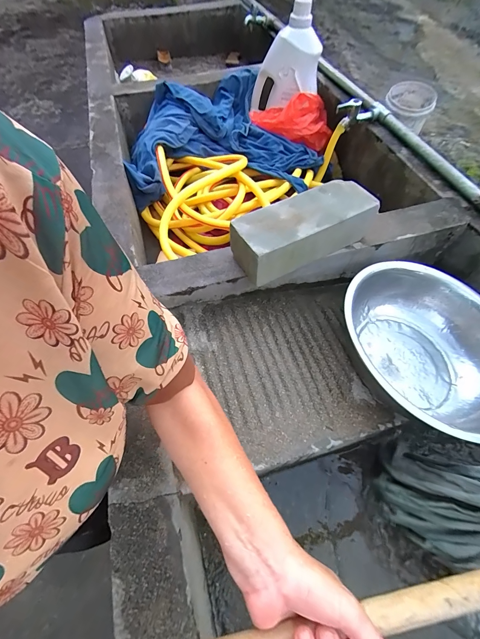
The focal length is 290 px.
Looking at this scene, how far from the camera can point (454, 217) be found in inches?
23.77

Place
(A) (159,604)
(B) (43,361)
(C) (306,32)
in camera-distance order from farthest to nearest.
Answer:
(C) (306,32) → (A) (159,604) → (B) (43,361)

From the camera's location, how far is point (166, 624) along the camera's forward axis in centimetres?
29.0

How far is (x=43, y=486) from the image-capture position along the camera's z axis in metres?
0.194

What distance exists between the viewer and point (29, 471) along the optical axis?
7.17 inches

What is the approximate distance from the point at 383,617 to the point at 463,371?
452mm

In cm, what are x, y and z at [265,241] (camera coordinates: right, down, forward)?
(4.0, -12.2, 45.5)

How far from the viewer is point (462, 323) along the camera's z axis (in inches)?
22.07

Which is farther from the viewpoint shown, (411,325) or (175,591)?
(411,325)

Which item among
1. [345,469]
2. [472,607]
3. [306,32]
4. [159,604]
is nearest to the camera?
[472,607]

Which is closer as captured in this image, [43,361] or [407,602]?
[43,361]

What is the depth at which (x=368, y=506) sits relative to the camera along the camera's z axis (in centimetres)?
48.6

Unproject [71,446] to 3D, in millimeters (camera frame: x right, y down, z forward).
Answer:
(-120, 90, 204)

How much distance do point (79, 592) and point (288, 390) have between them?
1168 mm

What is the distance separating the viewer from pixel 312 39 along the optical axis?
33.28 inches

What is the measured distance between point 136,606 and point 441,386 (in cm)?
55.7

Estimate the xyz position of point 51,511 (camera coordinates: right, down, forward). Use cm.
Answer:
(-13.5, 13.9, 20.5)

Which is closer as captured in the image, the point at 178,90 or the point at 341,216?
the point at 341,216

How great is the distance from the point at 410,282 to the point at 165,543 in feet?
1.933

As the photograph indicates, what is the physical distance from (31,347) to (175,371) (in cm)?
13.6

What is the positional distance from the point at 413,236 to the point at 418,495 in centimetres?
46.2

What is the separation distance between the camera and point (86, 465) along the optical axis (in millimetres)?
217

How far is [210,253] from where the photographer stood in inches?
21.93
